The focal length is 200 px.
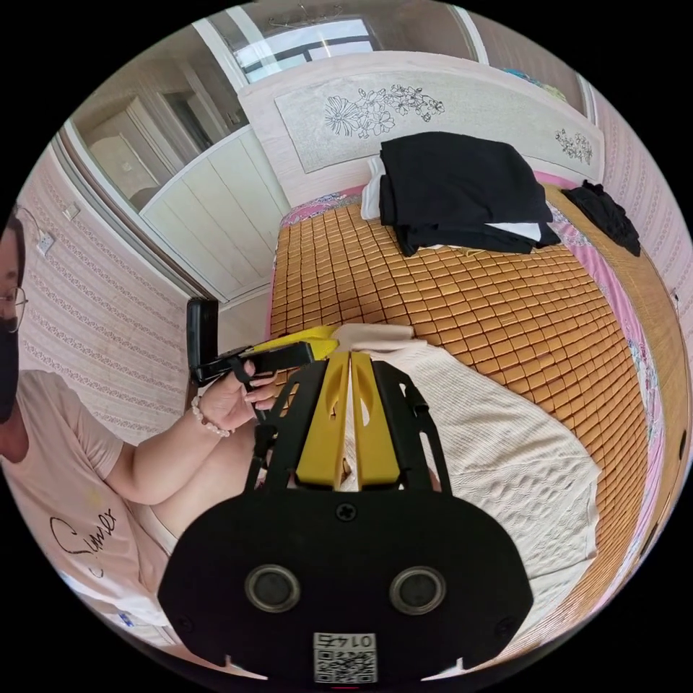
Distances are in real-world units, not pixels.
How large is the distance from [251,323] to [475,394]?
1.273m

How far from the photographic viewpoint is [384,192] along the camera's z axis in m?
0.262

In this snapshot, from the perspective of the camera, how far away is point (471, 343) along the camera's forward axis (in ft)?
0.950

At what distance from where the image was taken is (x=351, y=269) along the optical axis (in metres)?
0.409

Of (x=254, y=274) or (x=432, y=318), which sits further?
(x=254, y=274)

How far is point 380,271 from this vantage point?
387mm

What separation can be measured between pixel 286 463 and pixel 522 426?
1.059 feet

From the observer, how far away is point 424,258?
378 mm

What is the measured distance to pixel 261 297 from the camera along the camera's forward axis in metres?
1.261

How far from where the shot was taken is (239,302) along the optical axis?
4.273ft

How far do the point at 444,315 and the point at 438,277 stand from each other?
8.9 centimetres

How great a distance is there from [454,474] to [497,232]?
0.394 m

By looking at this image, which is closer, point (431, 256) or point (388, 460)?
point (388, 460)

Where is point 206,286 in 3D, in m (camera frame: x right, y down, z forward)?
(-0.952, -0.457, 1.133)

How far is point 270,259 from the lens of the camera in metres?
1.056

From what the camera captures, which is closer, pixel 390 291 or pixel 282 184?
pixel 390 291

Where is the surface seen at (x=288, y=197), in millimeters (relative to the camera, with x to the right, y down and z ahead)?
(-221, -584, 604)

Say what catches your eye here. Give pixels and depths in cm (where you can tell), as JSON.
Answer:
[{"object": "beige sweater", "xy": [497, 454], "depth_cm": 21.5}, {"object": "smaller dark garment", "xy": [603, 209]}, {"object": "headboard", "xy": [447, 115]}]
